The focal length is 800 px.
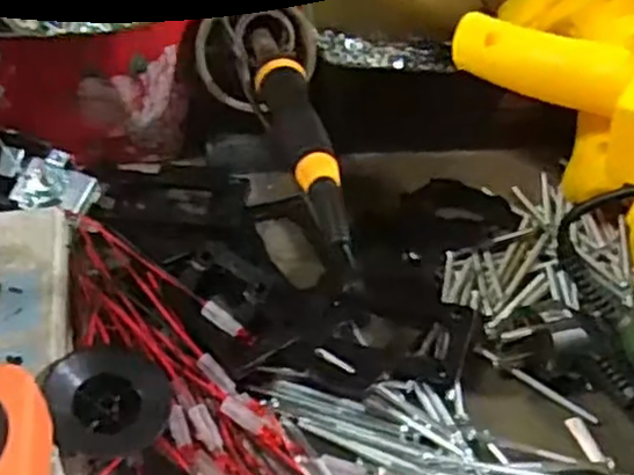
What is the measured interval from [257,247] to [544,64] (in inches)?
6.56

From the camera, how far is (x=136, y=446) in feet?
1.044

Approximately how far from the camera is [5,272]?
351mm

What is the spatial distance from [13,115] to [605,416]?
0.329 m

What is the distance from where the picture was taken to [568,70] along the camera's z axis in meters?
0.384

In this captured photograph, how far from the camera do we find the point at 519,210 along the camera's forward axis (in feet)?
1.416

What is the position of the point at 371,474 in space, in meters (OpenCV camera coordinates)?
(0.022, 0.094, 0.318)

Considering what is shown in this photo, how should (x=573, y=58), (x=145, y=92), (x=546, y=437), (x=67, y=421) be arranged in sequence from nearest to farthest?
(x=67, y=421), (x=546, y=437), (x=573, y=58), (x=145, y=92)

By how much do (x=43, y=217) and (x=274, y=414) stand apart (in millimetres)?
145

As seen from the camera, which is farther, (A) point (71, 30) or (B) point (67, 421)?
(A) point (71, 30)

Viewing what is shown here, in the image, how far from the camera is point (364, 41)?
538 millimetres

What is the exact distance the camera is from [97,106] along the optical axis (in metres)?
0.431

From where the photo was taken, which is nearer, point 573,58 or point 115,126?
point 573,58

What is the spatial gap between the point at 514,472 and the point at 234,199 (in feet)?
0.648

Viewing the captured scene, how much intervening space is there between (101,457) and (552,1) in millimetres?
340

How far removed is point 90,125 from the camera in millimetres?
436

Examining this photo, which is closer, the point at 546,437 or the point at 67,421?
the point at 67,421

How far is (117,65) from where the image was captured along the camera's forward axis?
1.374 feet

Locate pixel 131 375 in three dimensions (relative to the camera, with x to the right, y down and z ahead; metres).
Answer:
(-0.075, 0.056, 0.320)

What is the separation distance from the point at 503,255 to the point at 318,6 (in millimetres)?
227

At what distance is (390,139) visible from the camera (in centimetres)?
64.6

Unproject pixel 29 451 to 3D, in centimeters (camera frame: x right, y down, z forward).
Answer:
(-9.2, 6.9, 25.5)

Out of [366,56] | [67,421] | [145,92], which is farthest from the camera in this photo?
[366,56]
